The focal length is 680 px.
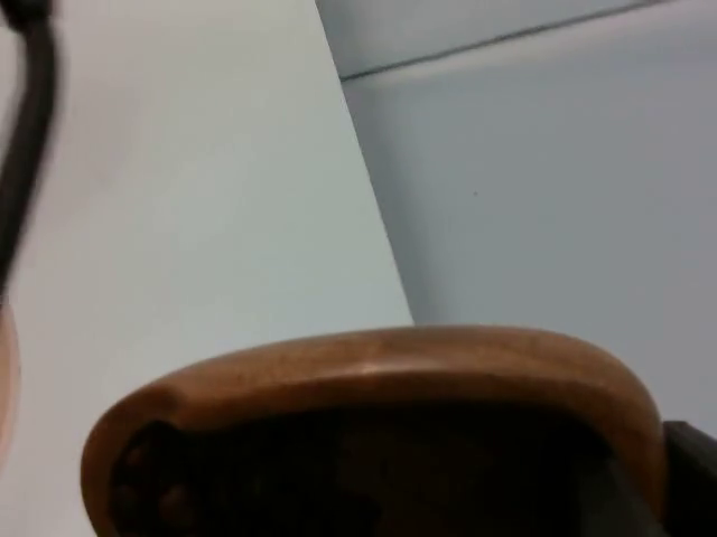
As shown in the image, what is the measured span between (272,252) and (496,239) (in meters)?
0.189

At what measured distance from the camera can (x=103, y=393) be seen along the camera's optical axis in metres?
0.388

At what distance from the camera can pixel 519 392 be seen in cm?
9.9

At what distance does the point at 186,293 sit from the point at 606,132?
29.3cm

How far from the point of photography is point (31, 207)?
35.8cm

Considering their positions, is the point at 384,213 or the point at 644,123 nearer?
the point at 644,123

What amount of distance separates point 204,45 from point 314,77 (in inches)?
4.11

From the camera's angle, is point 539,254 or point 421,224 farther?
point 421,224

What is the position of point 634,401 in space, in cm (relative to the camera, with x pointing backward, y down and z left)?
(-10.1, 1.7, -4.1)

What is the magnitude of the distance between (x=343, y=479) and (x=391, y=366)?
35 millimetres

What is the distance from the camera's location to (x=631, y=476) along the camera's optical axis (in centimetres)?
10.2

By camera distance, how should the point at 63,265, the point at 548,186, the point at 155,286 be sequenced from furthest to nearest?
the point at 548,186, the point at 155,286, the point at 63,265

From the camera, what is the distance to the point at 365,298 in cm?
57.3

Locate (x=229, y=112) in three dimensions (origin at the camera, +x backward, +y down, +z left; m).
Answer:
(-0.459, -0.118, 0.086)

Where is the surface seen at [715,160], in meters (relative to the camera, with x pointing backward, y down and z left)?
(-0.419, -0.078, -0.218)

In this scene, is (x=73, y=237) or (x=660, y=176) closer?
(x=73, y=237)

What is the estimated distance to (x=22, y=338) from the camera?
35.4cm

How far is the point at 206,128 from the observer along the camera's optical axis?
444 mm

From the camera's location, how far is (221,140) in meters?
0.454

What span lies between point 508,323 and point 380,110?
0.219 meters

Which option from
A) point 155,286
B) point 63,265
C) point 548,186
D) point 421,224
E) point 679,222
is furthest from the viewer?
point 421,224

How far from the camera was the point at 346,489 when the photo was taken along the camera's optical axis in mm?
126

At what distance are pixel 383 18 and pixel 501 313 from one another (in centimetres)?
26.1
